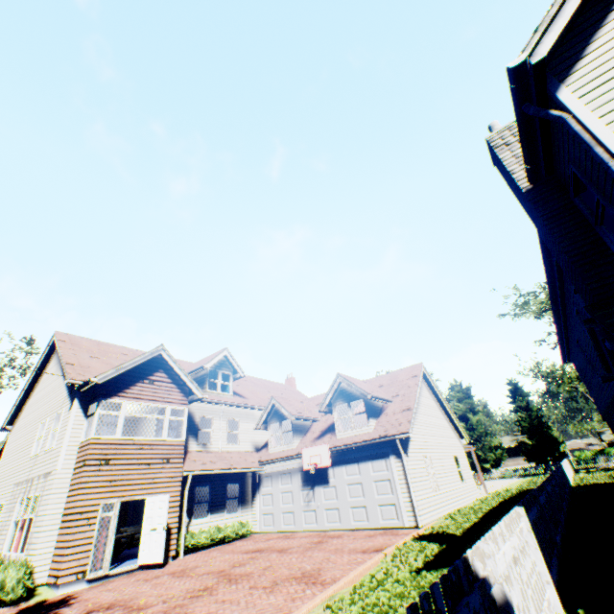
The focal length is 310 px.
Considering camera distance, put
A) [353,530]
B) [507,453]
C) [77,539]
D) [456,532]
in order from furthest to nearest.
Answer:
1. [507,453]
2. [353,530]
3. [77,539]
4. [456,532]

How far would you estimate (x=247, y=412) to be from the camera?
20.4m

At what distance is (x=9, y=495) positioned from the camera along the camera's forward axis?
580 inches

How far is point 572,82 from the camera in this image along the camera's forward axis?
452 cm

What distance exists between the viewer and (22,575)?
32.2ft

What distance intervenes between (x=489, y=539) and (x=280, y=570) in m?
8.31

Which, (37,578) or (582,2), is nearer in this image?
(582,2)

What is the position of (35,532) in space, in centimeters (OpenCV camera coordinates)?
(-1002, 832, 1130)

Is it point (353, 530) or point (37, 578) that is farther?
point (353, 530)

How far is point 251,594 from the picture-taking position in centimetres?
754

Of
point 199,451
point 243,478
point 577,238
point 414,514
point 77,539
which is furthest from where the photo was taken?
point 243,478

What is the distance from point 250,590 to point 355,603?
3431 mm

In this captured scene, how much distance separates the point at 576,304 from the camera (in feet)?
33.1

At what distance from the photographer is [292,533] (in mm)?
15352

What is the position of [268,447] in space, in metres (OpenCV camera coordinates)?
(-2.47, 8.93, 19.50)

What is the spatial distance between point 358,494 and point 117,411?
1167 cm

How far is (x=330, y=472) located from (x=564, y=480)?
13.9m

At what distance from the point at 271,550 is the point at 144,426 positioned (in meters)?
11.1

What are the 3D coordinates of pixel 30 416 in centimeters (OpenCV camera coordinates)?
(-1540, 611, 1708)

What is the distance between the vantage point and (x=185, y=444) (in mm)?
16297

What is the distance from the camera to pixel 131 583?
399 inches

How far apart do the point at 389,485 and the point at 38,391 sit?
19.8m

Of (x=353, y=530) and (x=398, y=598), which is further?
(x=353, y=530)
